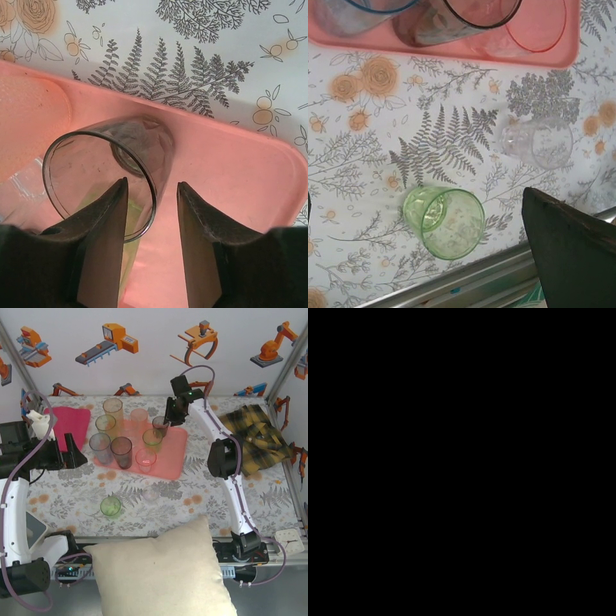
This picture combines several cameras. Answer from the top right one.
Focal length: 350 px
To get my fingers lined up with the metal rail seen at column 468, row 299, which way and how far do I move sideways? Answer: 2.9 inches to the right
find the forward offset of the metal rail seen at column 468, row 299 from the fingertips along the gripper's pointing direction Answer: 2.4 inches
